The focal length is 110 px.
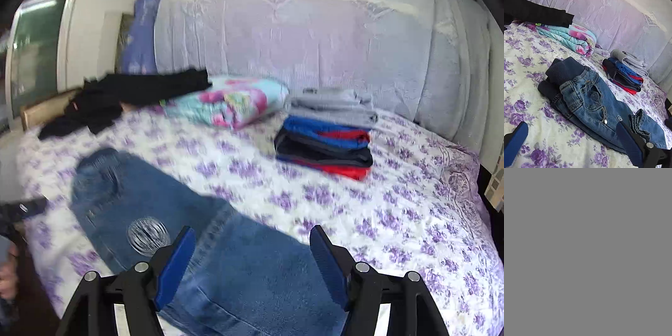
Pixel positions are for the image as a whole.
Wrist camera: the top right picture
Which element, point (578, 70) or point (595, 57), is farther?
point (595, 57)

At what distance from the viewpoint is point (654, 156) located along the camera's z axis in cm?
5.2

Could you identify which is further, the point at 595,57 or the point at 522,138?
the point at 595,57

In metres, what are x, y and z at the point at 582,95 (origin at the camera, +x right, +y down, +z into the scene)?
(-0.009, 0.018, 0.174)

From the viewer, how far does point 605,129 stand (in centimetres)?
17.5

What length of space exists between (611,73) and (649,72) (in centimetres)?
69.0

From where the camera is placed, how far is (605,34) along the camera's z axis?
0.903 m

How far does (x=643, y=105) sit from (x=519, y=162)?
2.368 feet

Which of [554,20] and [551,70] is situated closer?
[551,70]

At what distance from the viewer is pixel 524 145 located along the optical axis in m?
0.095

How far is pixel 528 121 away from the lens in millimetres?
122

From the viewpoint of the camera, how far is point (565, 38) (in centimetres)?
54.4

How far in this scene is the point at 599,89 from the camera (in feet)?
0.786

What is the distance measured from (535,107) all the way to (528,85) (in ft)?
0.161

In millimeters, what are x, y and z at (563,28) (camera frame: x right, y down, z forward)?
(-125, -313, 534)

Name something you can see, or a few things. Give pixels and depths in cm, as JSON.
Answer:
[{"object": "folded floral blanket", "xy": [570, 37], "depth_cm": 54.5}, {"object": "covered headboard", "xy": [617, 12], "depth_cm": 80.4}, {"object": "jeans", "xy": [591, 103], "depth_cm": 19.4}]

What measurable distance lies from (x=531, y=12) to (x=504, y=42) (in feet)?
1.154

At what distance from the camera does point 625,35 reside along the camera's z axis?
2.941 feet
